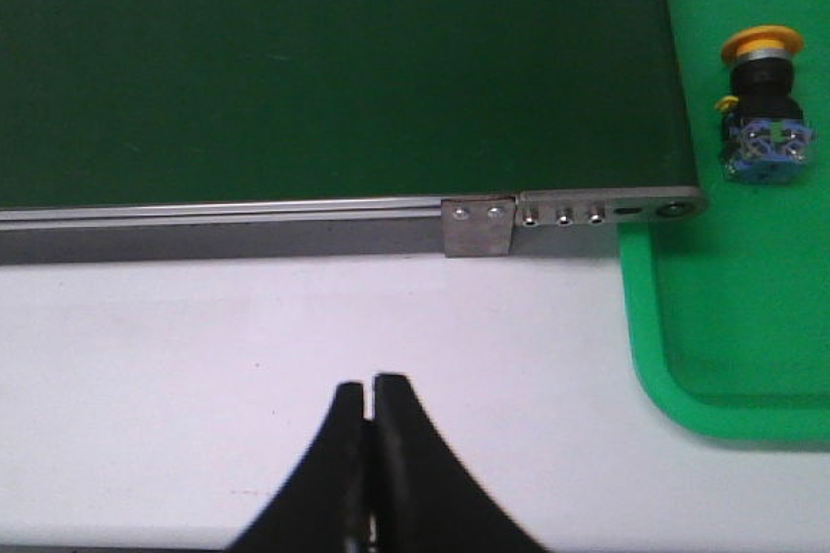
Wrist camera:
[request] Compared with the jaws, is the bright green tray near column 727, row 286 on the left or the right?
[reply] Right.
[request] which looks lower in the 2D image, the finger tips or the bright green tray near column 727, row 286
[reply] The finger tips.
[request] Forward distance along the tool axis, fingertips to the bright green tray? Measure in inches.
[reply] 8.8 inches.
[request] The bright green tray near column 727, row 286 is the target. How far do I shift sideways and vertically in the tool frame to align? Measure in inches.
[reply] 6.8 inches right / 2.9 inches down.
